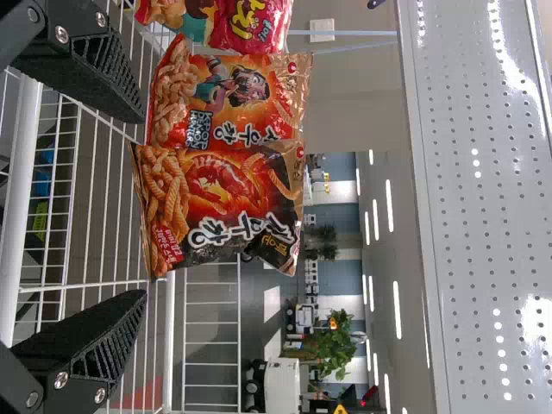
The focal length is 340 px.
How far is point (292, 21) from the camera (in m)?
1.691
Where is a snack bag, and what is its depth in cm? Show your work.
Pixel: (213, 203)
Opposite edges: (142, 211), (301, 208)
Size in the image = sqrt((301 - 142)**2 + (211 - 208)**2) = 159 px
True size ~ 18.8 cm
Distance from the camera = focal length * true size / size in the image = 340 * 18.8 / 159 = 40.2 cm
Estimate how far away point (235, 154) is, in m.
0.391
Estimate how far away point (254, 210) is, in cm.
39.6
